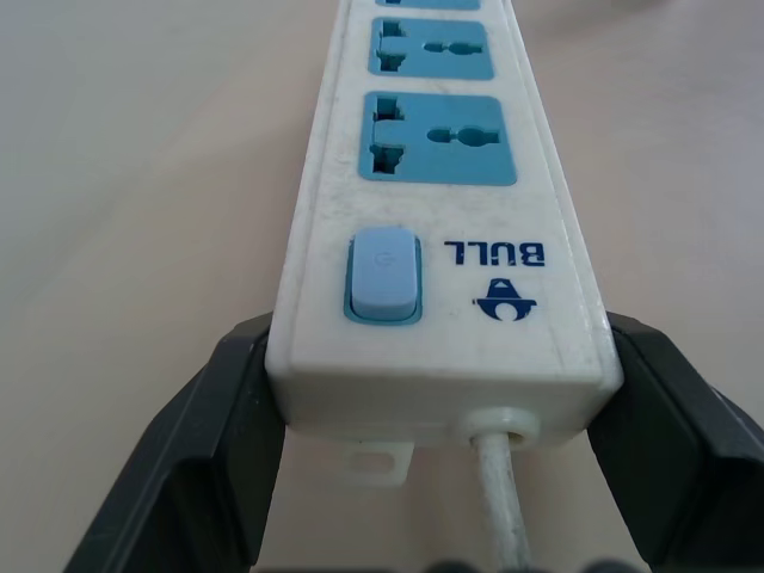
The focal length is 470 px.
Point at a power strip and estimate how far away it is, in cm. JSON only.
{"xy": [438, 316], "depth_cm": 7.7}
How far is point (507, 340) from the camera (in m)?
0.074
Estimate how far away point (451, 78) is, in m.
0.122
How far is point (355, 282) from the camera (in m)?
0.078
